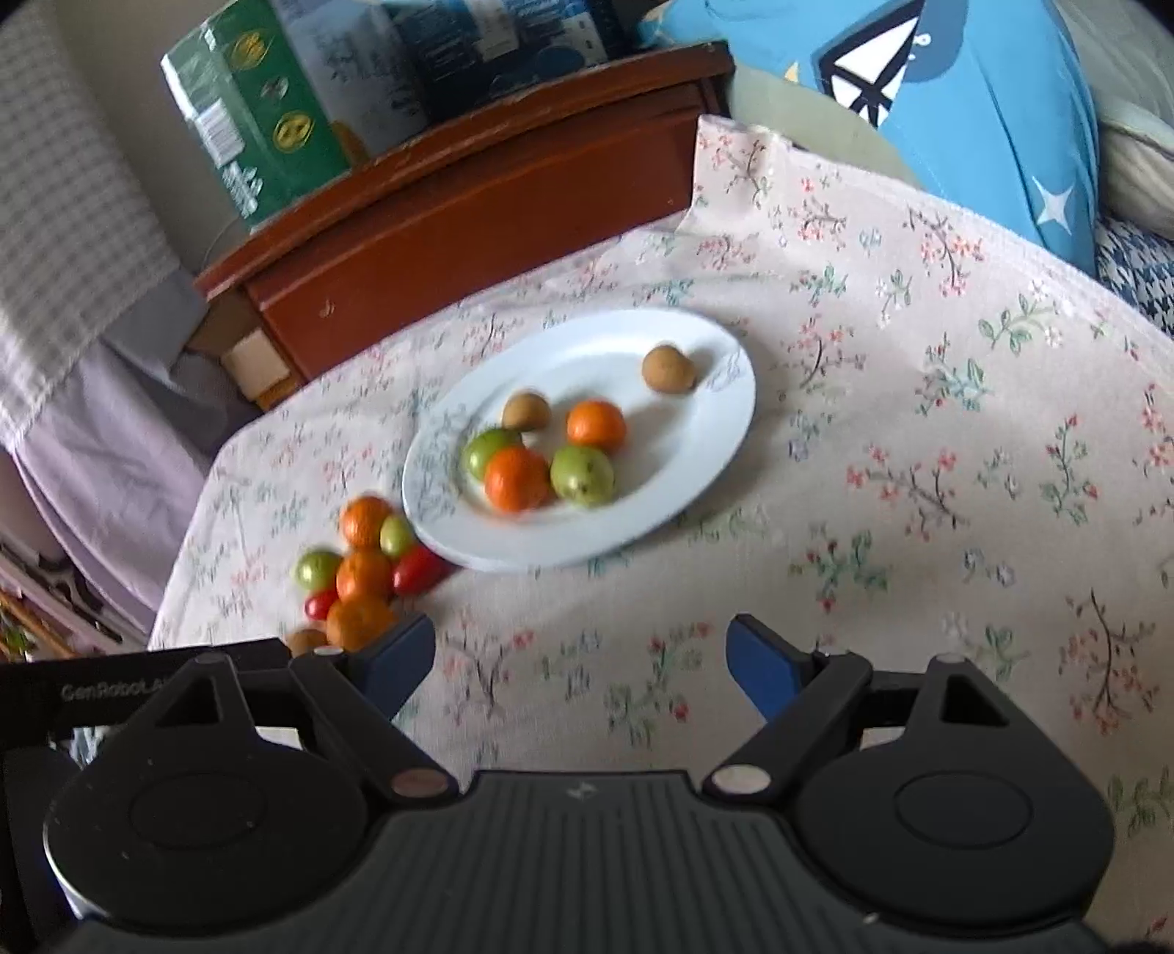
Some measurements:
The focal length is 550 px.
Does the brown round fruit seen at x=666, y=369 measure less than 13 millimetres in width?
No.
Does the green fruit seen at x=580, y=472 come in narrower than 10 millimetres?
No.
Looking through the camera, how would the orange seen at x=593, y=422 have to move, left/right, up/down and forward/back, to end up at the brown round fruit seen at x=666, y=369? Give it in millimeters.
39 millimetres to the right, then 30 millimetres up, then 14 millimetres forward.
